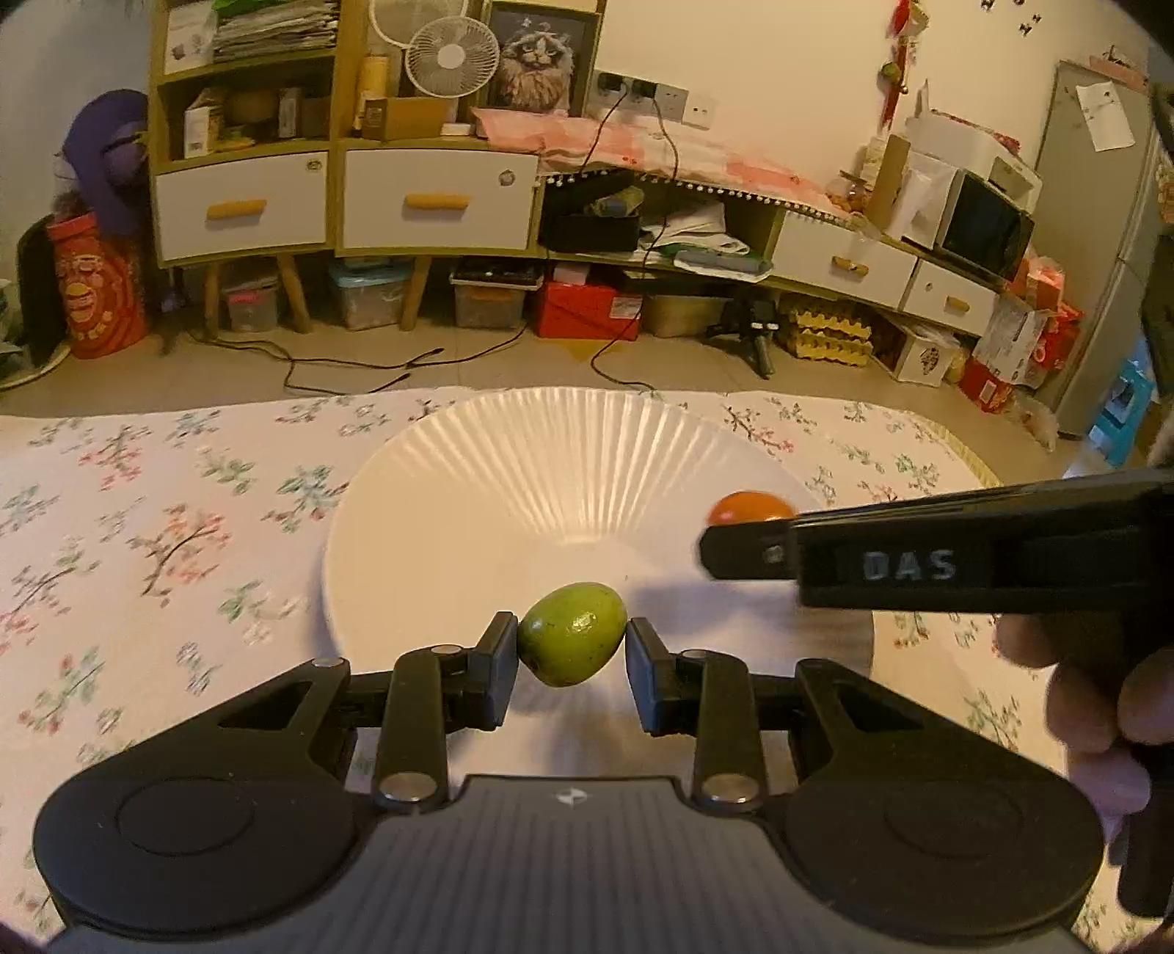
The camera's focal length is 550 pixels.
[request] i wonder if the green fruit is wider than 1.4 cm
Return a boolean.
[reply] true
[request] Is the green fruit farther from the camera than the floral cloth @ 161,544, or is it the other way around?
[reply] the floral cloth
